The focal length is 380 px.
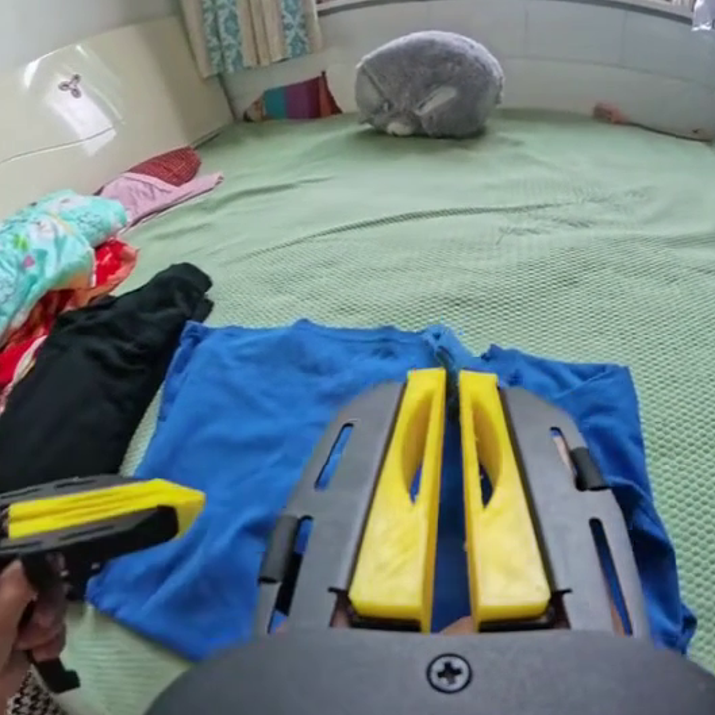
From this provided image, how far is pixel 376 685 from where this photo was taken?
0.133 feet

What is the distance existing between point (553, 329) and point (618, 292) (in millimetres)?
90

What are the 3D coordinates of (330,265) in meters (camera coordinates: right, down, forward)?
(-0.033, -0.104, 0.434)

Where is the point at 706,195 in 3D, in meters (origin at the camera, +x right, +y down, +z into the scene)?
(0.559, -0.299, 0.419)

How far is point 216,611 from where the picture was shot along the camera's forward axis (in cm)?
20.7

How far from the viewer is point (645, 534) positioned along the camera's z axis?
141 millimetres

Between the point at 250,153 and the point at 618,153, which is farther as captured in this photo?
the point at 250,153

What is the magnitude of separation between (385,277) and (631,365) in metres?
0.254

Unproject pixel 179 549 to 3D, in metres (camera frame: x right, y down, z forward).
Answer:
(-0.135, 0.130, 0.241)

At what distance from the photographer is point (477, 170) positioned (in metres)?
0.604

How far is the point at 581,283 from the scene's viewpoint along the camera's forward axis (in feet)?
1.046

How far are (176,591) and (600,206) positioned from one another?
0.637 meters

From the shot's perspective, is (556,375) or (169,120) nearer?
(556,375)

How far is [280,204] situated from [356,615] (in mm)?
657

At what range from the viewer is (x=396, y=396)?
0.102 meters

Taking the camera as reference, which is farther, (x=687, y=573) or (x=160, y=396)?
(x=160, y=396)

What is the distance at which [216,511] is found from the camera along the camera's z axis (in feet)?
0.835

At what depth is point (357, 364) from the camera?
31.0 centimetres

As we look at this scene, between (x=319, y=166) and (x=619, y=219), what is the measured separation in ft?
1.926

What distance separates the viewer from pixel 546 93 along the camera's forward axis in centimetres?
87.5

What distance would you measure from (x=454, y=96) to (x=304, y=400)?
0.755m

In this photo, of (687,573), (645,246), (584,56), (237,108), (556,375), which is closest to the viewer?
(687,573)

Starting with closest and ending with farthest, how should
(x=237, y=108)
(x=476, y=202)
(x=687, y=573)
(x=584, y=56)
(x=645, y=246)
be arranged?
1. (x=687, y=573)
2. (x=645, y=246)
3. (x=476, y=202)
4. (x=584, y=56)
5. (x=237, y=108)
